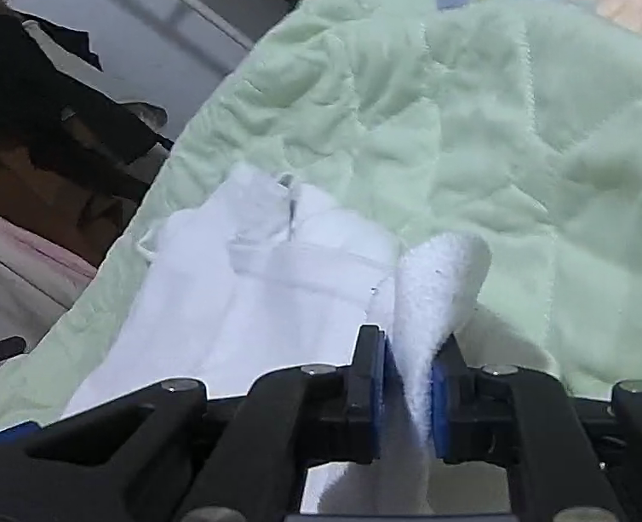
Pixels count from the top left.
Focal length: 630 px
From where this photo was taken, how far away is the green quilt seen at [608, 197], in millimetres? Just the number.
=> 177
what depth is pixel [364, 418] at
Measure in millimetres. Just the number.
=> 94
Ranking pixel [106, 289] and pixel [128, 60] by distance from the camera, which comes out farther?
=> pixel [128, 60]
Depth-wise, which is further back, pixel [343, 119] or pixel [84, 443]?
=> pixel [343, 119]
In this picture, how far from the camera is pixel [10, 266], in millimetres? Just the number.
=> 1270
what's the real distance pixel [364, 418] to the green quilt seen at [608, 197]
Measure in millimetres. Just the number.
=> 124
